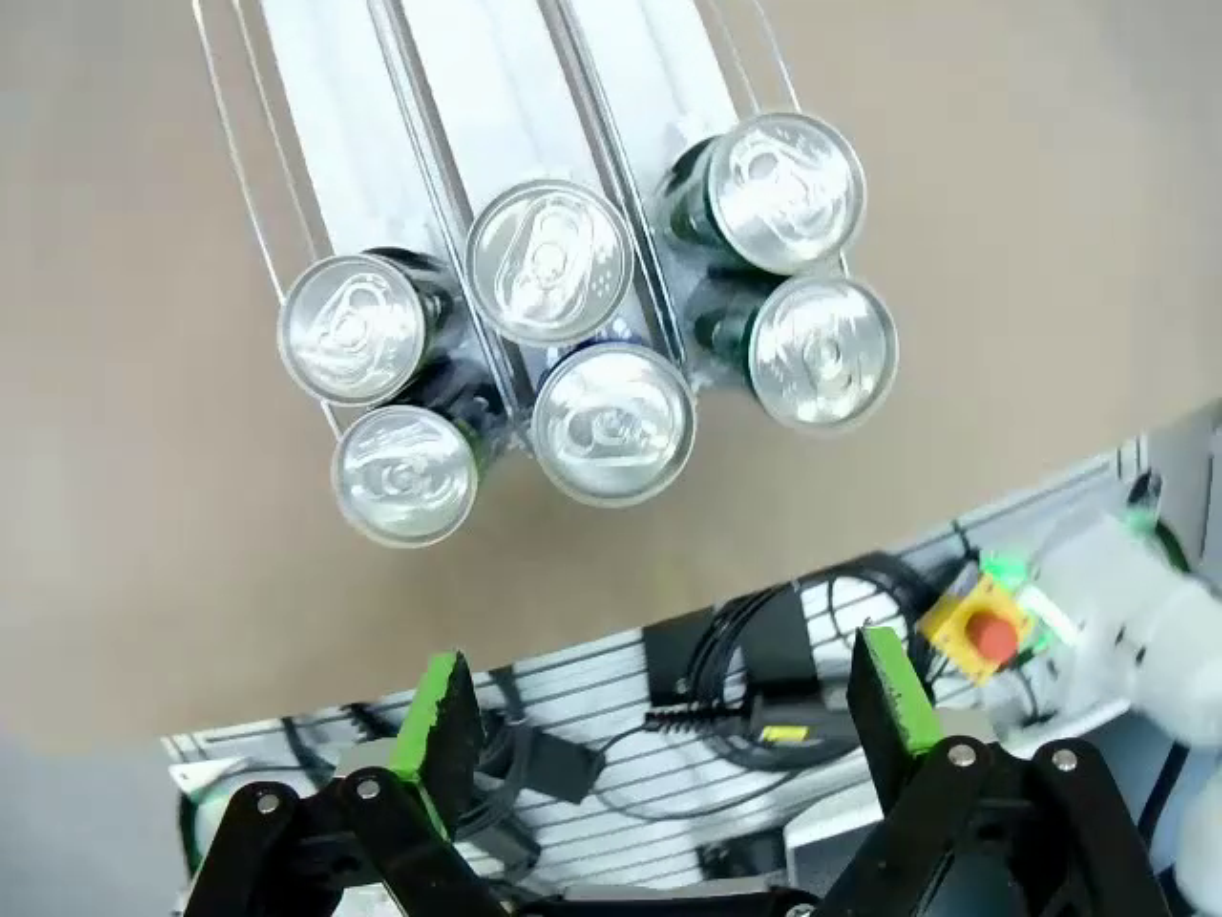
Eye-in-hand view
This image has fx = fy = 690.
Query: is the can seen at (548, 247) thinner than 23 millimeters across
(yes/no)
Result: No.
